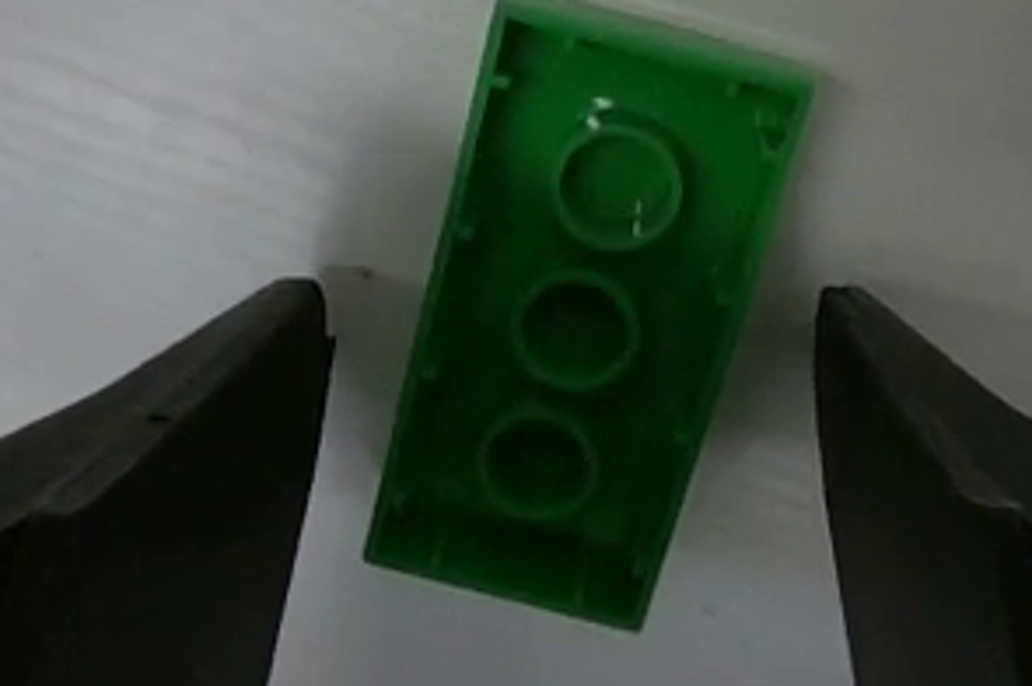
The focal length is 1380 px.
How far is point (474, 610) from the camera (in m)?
0.162
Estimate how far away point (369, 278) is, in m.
0.151
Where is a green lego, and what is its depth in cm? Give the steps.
Pixel: (631, 145)
Edges: (506, 595), (661, 24)
Apparent span = sqrt((661 - 506)^2 + (595 - 24)^2) = 592 px
Actual span: about 6.4 cm
Distance from the camera = focal length * actual span / apparent span = 1380 * 6.4 / 592 = 14.9 cm
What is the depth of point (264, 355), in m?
0.126
